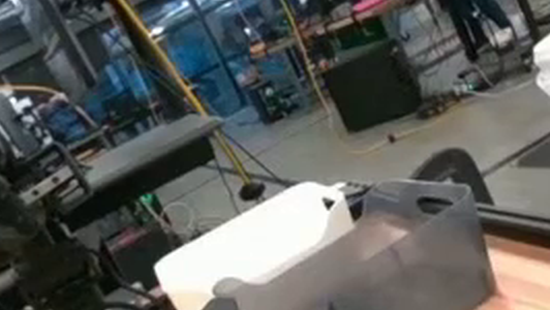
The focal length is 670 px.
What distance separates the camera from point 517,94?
12.647 ft

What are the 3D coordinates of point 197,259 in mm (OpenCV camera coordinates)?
(-87, 117, 736)

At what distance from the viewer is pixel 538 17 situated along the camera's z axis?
4.616 meters

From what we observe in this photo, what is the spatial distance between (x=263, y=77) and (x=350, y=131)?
96.0 cm

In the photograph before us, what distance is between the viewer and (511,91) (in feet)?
12.941

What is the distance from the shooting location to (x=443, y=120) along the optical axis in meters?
4.008

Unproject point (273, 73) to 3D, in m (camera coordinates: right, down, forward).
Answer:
(-0.020, -0.617, 5.207)

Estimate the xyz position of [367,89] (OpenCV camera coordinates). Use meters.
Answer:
(0.577, -0.408, 4.371)

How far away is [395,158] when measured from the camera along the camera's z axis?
11.684 ft

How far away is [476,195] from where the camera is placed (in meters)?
0.742

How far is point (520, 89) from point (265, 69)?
196.3 centimetres

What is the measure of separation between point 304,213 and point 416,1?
13.136 feet

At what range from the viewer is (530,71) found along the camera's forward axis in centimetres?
408.4

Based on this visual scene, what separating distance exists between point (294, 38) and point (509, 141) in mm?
2114

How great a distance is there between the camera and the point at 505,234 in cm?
59.3

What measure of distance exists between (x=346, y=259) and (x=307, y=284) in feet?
0.143

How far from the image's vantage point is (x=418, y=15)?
16.627 ft
